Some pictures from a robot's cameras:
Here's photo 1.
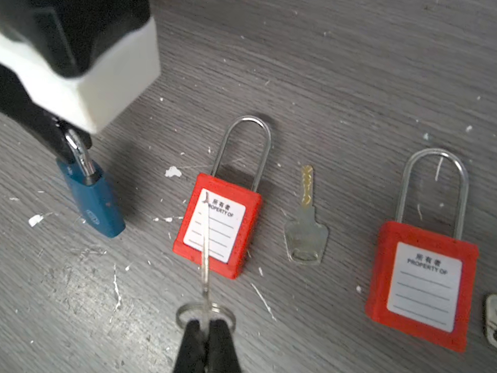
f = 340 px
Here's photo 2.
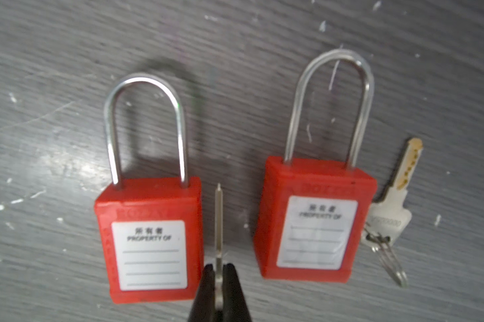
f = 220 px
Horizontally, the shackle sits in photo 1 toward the right.
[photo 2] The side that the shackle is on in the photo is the left.
